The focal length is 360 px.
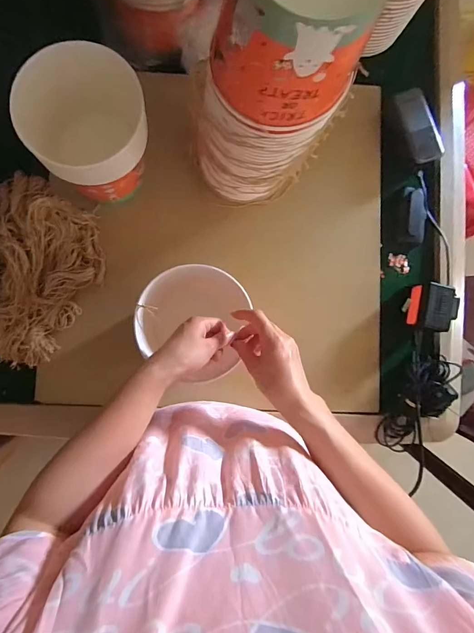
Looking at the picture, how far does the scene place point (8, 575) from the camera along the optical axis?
0.856 ft

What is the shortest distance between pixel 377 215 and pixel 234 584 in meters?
0.615

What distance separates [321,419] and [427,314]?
0.320 metres

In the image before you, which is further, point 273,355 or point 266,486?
point 273,355

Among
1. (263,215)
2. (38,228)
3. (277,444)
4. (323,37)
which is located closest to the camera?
(323,37)

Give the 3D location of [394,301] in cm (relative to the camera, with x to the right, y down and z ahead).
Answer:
(28.5, -3.2, 70.5)

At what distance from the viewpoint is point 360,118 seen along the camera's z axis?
0.673m

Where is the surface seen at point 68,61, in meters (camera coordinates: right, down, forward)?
(-0.205, -0.308, 0.394)

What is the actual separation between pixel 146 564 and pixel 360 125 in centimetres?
73.0

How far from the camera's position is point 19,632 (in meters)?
0.215

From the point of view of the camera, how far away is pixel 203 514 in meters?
0.309

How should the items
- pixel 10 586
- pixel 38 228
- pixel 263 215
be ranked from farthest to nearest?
pixel 263 215 → pixel 38 228 → pixel 10 586

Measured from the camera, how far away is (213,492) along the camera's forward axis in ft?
1.110

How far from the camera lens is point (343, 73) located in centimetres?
35.2

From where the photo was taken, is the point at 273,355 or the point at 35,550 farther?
the point at 273,355

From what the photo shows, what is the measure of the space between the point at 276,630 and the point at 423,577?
0.435 feet

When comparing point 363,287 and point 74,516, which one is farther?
point 363,287

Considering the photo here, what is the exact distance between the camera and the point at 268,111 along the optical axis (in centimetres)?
37.7

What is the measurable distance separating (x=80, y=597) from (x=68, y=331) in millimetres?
426

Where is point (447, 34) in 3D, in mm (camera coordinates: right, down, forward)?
(391, -539, 708)

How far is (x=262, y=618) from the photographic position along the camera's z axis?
0.780 feet

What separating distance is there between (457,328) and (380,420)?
0.706 ft

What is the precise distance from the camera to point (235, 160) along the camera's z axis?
484 millimetres
